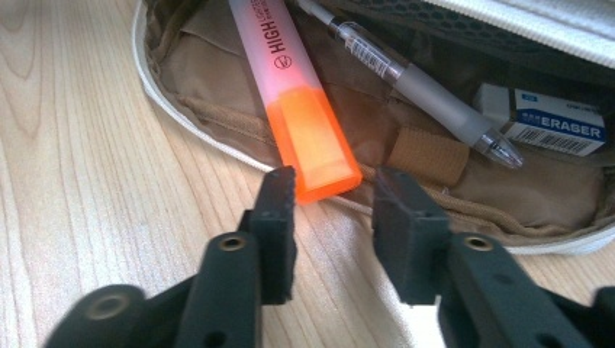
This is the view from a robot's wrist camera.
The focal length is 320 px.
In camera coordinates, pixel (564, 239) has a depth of 10.6 cm.
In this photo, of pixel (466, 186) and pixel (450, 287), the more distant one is pixel (466, 186).
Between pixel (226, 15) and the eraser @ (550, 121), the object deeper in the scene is pixel (226, 15).
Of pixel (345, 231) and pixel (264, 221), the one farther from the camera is pixel (345, 231).
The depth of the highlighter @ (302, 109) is 12.3 cm.
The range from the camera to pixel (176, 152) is 13.9 cm.
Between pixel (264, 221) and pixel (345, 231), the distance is 5.8 cm.
